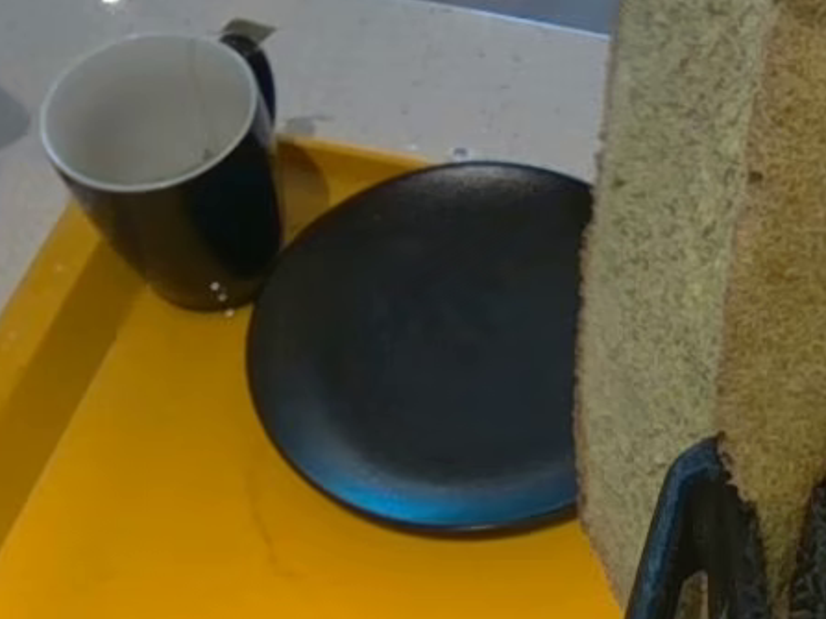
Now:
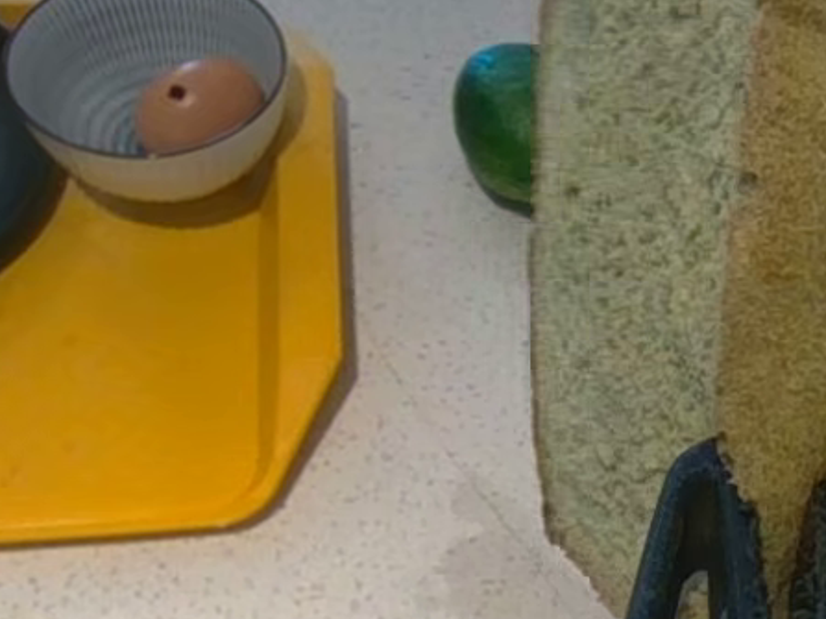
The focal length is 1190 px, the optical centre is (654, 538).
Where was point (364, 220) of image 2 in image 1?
out of view
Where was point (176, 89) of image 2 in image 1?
out of view
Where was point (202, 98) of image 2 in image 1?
out of view
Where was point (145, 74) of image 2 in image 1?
hidden
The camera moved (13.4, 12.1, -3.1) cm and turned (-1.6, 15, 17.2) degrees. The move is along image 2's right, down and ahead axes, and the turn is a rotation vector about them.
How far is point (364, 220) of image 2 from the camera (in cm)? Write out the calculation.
Same point in image 1: out of view, so can't triangulate
Depth by eye: about 58.0 cm
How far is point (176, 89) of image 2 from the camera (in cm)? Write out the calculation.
Same point in image 1: out of view, so can't triangulate
Depth by eye: about 53.5 cm
